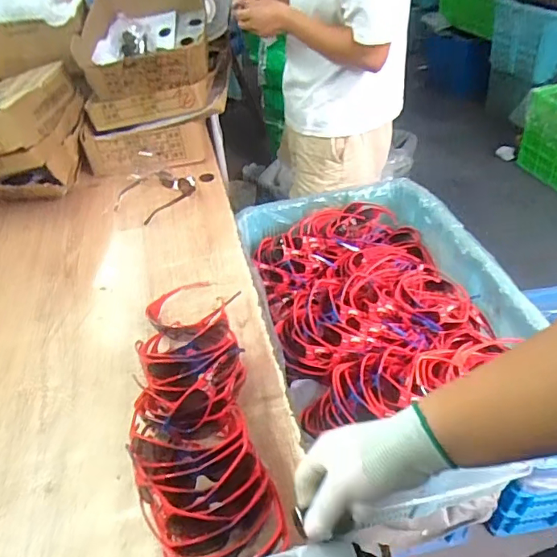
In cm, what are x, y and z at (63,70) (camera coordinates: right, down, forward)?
(-52.6, -51.0, 117.4)

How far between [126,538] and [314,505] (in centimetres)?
26.1

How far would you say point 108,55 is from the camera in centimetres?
127.2

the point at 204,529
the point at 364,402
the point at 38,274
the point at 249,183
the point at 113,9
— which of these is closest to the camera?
the point at 204,529

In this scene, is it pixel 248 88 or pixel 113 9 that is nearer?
pixel 113 9

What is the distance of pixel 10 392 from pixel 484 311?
0.82 m

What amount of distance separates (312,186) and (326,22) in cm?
38.6

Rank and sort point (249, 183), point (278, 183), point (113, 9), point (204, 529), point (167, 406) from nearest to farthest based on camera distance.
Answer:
point (204, 529)
point (167, 406)
point (113, 9)
point (278, 183)
point (249, 183)

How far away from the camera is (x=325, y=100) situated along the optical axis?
3.848 feet

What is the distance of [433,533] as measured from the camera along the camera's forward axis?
1.04 metres

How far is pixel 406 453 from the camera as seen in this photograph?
399 millimetres

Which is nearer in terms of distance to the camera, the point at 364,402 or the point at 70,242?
the point at 364,402

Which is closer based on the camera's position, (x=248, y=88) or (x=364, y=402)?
(x=364, y=402)

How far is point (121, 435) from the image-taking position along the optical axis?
0.65 m

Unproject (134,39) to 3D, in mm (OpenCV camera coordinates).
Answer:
(-389, -646, 1296)

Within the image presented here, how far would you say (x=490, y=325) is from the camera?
895 mm

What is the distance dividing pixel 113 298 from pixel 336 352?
1.352 ft

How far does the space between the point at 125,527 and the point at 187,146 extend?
88.9 cm

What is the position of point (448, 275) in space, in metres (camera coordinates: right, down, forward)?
(0.348, -0.006, 0.980)

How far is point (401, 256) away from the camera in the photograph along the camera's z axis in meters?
1.05

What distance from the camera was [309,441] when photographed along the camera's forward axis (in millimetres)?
674

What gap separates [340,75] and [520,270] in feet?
4.99

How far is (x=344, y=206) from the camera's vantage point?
44.86 inches
